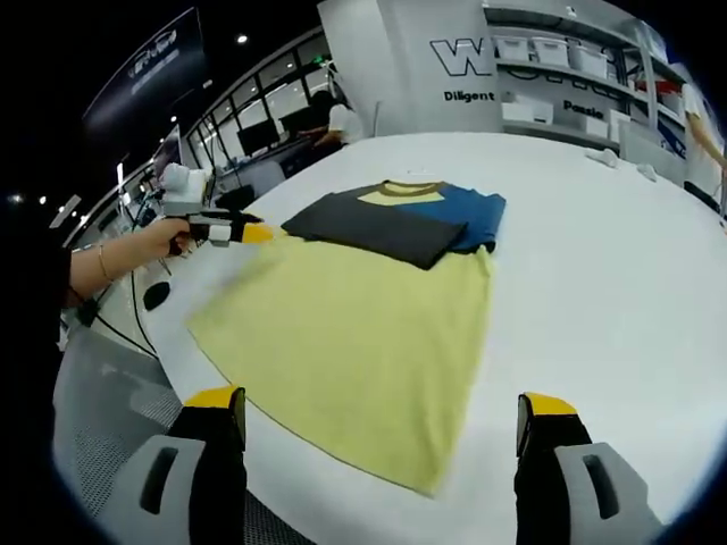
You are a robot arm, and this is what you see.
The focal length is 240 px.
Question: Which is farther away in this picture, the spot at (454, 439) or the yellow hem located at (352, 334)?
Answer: The yellow hem located at (352, 334).

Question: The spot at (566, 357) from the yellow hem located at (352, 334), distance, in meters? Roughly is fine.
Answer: 0.19 meters.

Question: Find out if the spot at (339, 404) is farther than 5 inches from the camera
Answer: Yes.

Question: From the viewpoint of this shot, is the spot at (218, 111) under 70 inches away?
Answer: No.

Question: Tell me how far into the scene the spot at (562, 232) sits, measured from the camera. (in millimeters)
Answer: 249 millimeters.

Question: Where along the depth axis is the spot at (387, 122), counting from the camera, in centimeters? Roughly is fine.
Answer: 209 centimeters.

